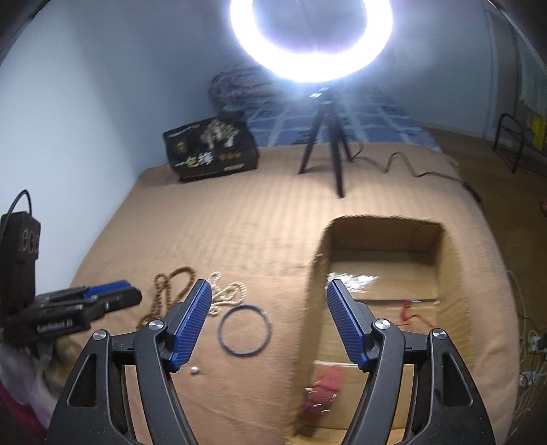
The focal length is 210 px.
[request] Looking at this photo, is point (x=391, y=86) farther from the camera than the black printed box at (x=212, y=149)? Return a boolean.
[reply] True
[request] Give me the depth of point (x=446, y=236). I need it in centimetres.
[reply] Roughly 19.6 cm.
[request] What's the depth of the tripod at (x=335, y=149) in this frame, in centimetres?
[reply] Roughly 35.2 cm.
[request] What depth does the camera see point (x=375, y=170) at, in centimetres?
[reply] Roughly 40.9 cm.
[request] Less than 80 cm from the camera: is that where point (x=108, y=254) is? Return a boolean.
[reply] True
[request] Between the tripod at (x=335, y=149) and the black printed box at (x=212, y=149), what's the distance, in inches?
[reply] Roughly 11.7 in.
